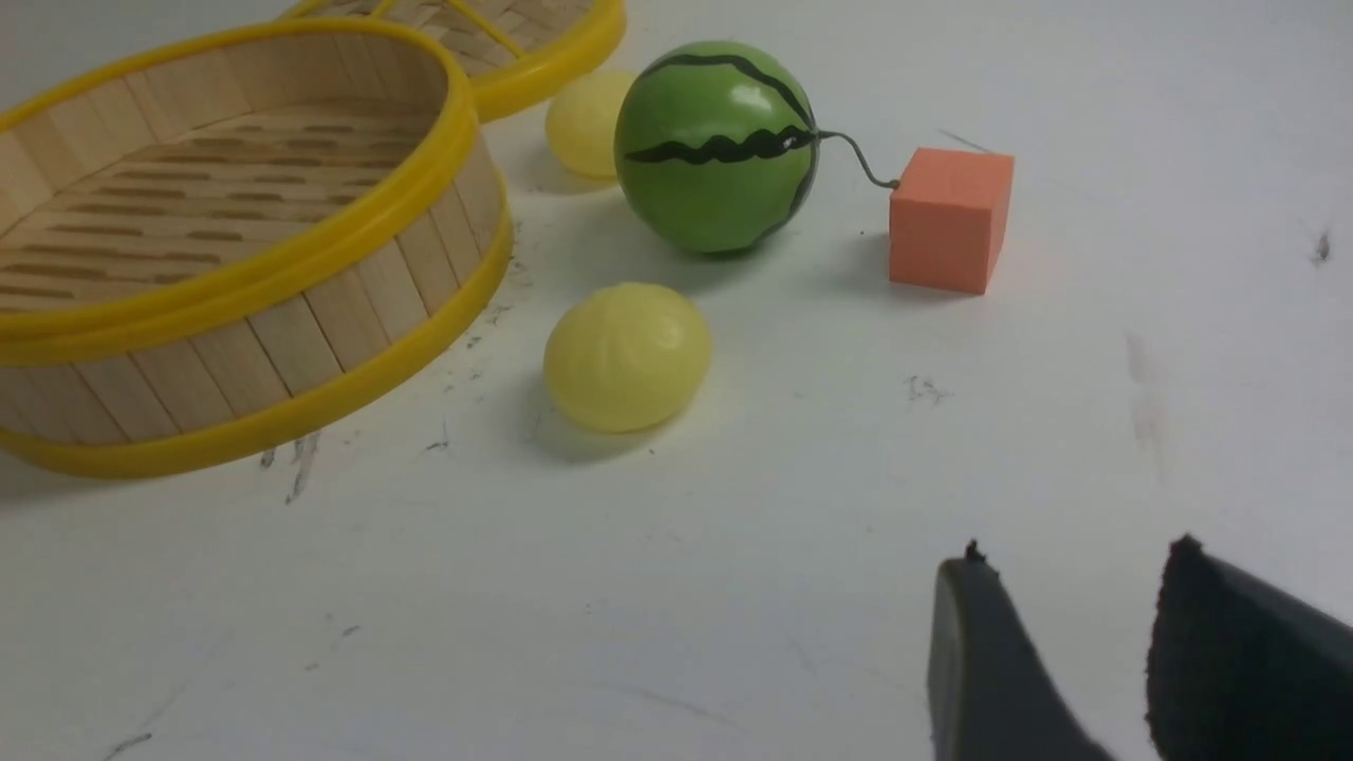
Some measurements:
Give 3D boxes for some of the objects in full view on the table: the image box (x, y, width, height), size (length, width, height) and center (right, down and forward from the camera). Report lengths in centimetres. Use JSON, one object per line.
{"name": "yellow ball", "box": [543, 283, 169, 150], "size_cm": [5.1, 3.4, 3.8], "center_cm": [-1.4, -0.2, 30.6]}

